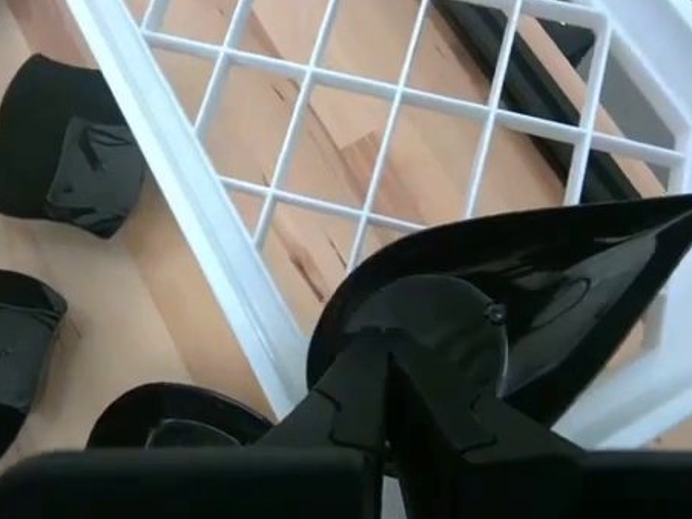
<question>Taking the white lattice tray located at 198,214 as the reference, how far behind it is the spot at pixel 318,105 in depth?</question>
<answer>Looks like 17.2 centimeters.</answer>
<question>What's the distance from my viewpoint to the spot at pixel 137,208?</question>
<answer>It's about 27.7 centimeters away.</answer>
<question>Give an estimate of the distance between the white lattice tray located at 198,214 and the teardrop plate located at 519,297.</question>
<answer>I'd say 7.6 centimeters.</answer>
<question>Range to the teardrop plate located at 519,297?</question>
<answer>Around 10.5 centimeters.</answer>
<question>I'm trying to tell which is farther from the camera, the spot at pixel 36,26 or the spot at pixel 585,401.</question>
<answer>Probably the spot at pixel 36,26.</answer>
<question>Is the spot at pixel 341,82 more than 6 centimeters from where the picture was taken? Answer yes or no.</question>
<answer>yes</answer>
<question>What distance separates the spot at pixel 514,60 from the spot at pixel 318,105?</question>
<answer>roughly 11.1 centimeters</answer>
